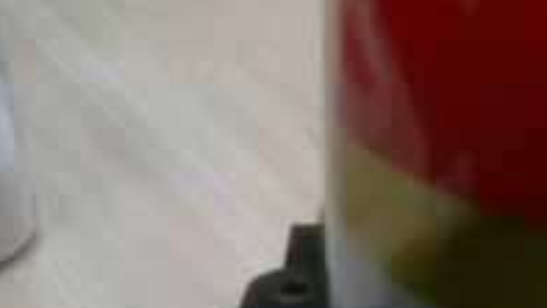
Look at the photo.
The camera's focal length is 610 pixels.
Question: Compute the depth of the surface at [54, 289] in camera coordinates. In cm, please.
Answer: 20

Question: Estimate the camera's range to the surface at [198, 65]. In cm, please.
Answer: 31

Question: I'd like the distance from the camera to the surface at [206, 281]. In cm, please.
Answer: 21

Question: What distance is there between the surface at [206, 281] and the surface at [198, 65], in cm?
Answer: 14

Question: What's the z-distance of the surface at [73, 245] from the camera, in cm?
Answer: 22

